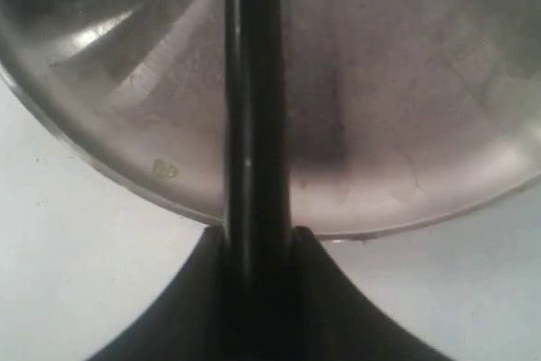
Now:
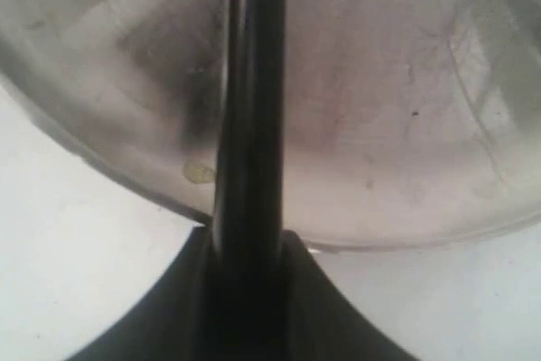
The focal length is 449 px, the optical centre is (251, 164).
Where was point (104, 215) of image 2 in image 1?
[145, 227]
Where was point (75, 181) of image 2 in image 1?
[127, 202]
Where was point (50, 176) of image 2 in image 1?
[111, 197]
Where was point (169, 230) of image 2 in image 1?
[189, 244]
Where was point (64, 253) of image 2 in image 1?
[116, 252]
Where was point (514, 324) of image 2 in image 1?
out of view
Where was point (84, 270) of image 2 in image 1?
[129, 266]
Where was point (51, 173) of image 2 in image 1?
[112, 194]
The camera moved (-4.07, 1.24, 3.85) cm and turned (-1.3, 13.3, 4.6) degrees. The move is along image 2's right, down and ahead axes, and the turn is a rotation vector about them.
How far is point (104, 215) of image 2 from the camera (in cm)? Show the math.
In image 1: (145, 227)
Lens distortion: small
Without the rotation = (145, 227) rotated by (1.3, -13.3, -4.6) degrees = (33, 235)
Shift in x = 33 - 104 = -71 px
Pixels from centre = 33 - 251 = -218 px
Depth = (focal length × move right - pixels from centre × move ahead) / shift = (449 × (-4.07) - (-218) × 3.85) / (-71) = (-1827.43 - (-839.3)) / (-71) = -988.13 / (-71) = 13.9 cm
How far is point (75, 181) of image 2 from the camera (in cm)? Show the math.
In image 1: (127, 202)
Lens distortion: small
Without the rotation = (127, 202) rotated by (1.3, -13.3, -4.6) degrees = (9, 210)
Shift in x = 9 - 75 = -66 px
Pixels from centre = 9 - 251 = -242 px
Depth = (focal length × move right - pixels from centre × move ahead) / shift = (449 × (-4.07) - (-242) × 3.85) / (-66) = (-1827.43 - (-931.7)) / (-66) = -895.73 / (-66) = 13.6 cm
